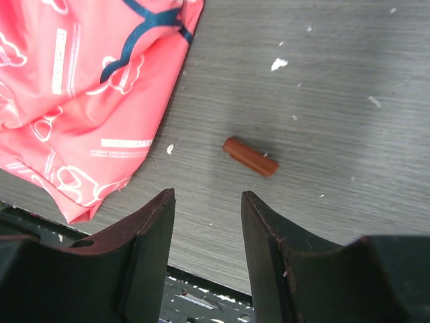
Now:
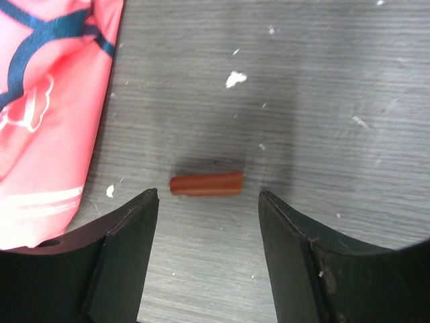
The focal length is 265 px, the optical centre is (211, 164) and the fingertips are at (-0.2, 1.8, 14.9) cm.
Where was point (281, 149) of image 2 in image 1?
[309, 120]
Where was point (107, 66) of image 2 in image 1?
[184, 50]
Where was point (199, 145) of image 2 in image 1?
[245, 114]
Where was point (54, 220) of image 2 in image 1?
[127, 163]
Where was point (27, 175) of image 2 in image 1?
[115, 126]
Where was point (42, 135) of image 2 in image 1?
[131, 97]
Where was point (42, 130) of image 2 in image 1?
[132, 93]
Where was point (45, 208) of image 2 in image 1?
[123, 152]
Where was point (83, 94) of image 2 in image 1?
[165, 69]
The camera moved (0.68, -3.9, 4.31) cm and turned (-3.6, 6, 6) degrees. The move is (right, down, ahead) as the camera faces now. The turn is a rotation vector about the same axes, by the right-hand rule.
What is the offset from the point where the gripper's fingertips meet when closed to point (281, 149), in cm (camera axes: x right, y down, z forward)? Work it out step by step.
Same point in image 1: (309, 120)
Lens distortion: small
Corrected for the turn = (309, 120) rotated by (3.6, -6, -6) degrees = (274, 96)
Disparity in y = 96 − 149 = -53 px
Pixels from centre = 96 − 164 = -68 px
Depth = (focal length × move down − pixels from centre × move ahead) ÷ disparity = (265 × (-3.9) − (-68) × 4.31) ÷ (-53) = (-1033.5 − (-293.08)) ÷ (-53) = -740.42 ÷ (-53) = 14.0 cm
Right of the camera = (x − centre x) × depth ÷ focal length = (281 − 211) × 14.0 ÷ 265 = 3.7 cm
Down from the camera = (y − centre y) × depth ÷ focal length = (149 − 164) × 14.0 ÷ 265 = -0.8 cm
Offset = (right, down, depth) − fingertips = (3.7, -0.8, 14.0) − (-0.2, 1.8, 14.9) = (3.9, -2.6, -0.9) cm
Between the fingers? no
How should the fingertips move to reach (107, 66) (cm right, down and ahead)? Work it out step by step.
Same point in image 1: (184, 50)
Lens distortion: small
Corrected for the turn = (184, 50) rotated by (3.6, -6, -6) degrees = (141, 32)
Disparity in x = 141 − 107 = 34 px
Pixels from centre = 141 − 211 = -70 px
Depth = (focal length × move right − pixels from centre × move ahead) ÷ disparity = (265 × 0.68 − (-70) × 4.31) ÷ 34 = (180.2 − (-301.7)) ÷ 34 = 481.9 ÷ 34 = 14.2 cm
Right of the camera = (x − centre x) × depth ÷ focal length = (107 − 211) × 14.2 ÷ 265 = -5.6 cm
Down from the camera = (y − centre y) × depth ÷ focal length = (66 − 164) × 14.2 ÷ 265 = -5.3 cm
Offset = (right, down, depth) − fingertips = (-5.6, -5.3, 14.2) − (-0.2, 1.8, 14.9) = (-5.4, -7.1, -0.7) cm
Between the fingers? no
